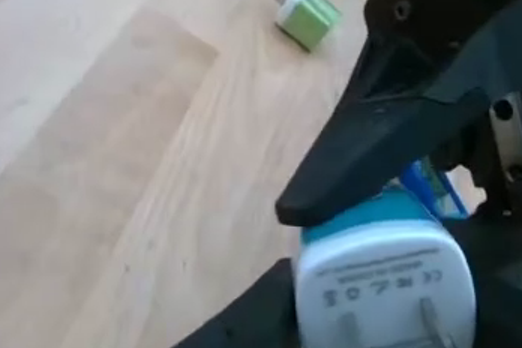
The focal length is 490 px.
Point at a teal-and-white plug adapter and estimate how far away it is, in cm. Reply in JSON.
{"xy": [384, 282], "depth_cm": 8.1}
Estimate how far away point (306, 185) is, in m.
0.095
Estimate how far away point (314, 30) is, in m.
0.320
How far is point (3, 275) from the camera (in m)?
0.159
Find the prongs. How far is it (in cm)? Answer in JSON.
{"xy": [432, 324], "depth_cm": 8.1}
